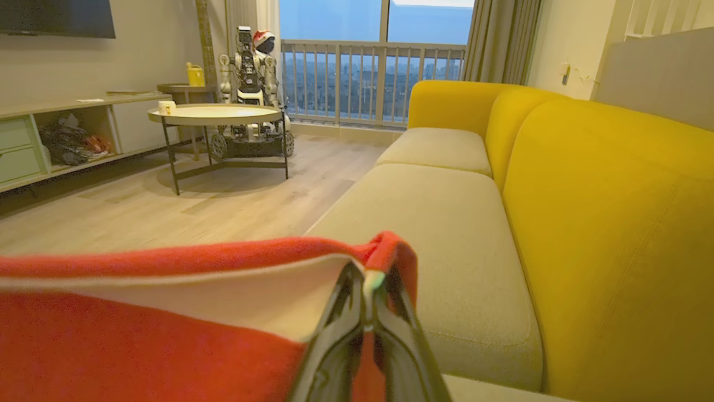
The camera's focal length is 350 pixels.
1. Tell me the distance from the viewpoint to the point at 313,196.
210.0cm
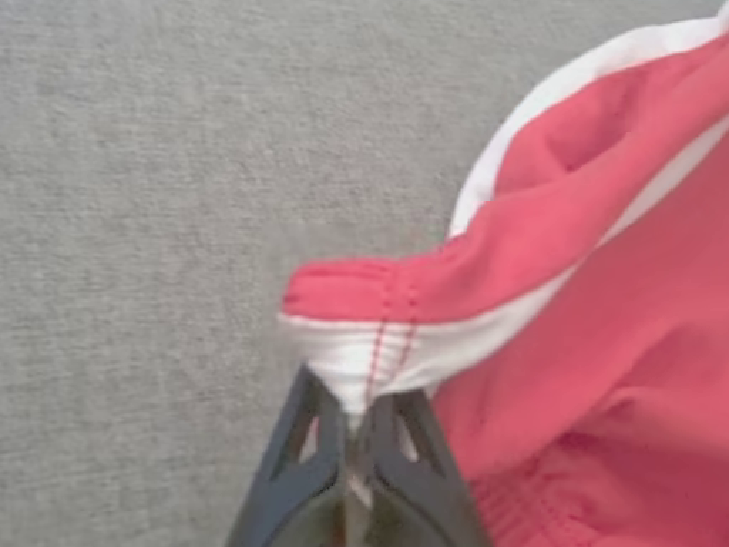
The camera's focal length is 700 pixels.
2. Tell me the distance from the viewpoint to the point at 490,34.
23.1cm
